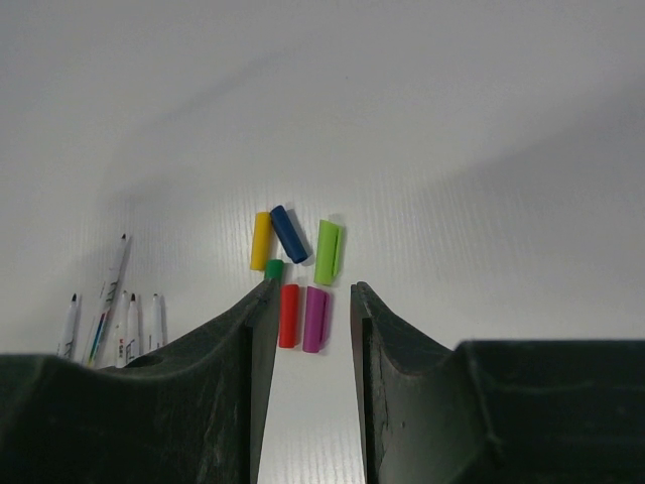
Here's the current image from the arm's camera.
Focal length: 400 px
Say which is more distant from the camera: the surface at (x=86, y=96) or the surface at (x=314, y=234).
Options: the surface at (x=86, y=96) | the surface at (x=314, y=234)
the surface at (x=86, y=96)
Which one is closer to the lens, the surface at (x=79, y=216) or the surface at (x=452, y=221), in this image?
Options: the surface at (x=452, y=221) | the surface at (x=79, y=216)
the surface at (x=452, y=221)
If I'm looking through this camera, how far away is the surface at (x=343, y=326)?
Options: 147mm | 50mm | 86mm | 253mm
253mm
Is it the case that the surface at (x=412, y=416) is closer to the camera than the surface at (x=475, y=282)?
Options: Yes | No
Yes
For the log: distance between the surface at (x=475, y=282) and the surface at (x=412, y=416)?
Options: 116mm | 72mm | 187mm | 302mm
187mm
